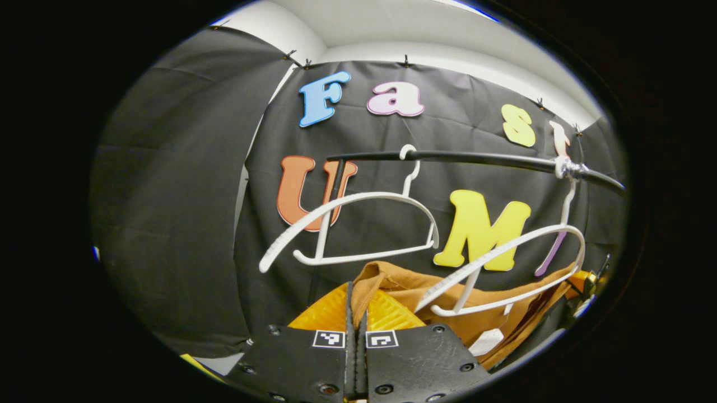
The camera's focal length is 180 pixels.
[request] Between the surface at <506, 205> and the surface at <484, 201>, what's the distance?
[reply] 95 mm
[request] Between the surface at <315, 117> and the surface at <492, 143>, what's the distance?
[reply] 676 mm
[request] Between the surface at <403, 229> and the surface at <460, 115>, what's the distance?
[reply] 525 mm
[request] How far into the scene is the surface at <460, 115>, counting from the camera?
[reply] 503 mm
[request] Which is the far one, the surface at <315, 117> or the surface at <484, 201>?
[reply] The surface at <315, 117>
